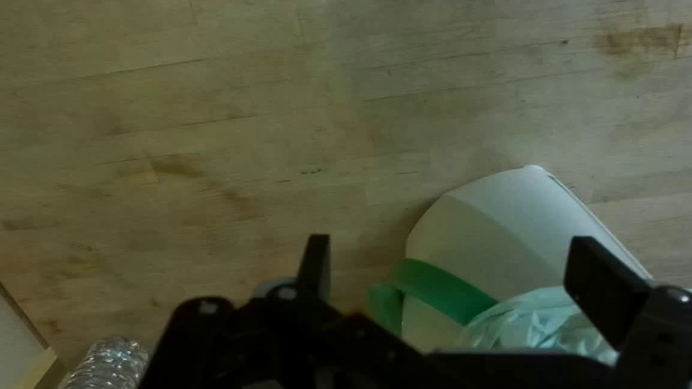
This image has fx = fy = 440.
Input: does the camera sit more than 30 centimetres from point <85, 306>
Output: Yes.
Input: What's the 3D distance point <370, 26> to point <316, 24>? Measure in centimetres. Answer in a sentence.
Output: I get 3.7 centimetres.
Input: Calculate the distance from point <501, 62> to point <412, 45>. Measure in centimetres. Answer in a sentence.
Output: It comes to 6.5 centimetres.
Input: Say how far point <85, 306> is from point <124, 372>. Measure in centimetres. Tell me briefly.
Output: Looks like 7.9 centimetres.
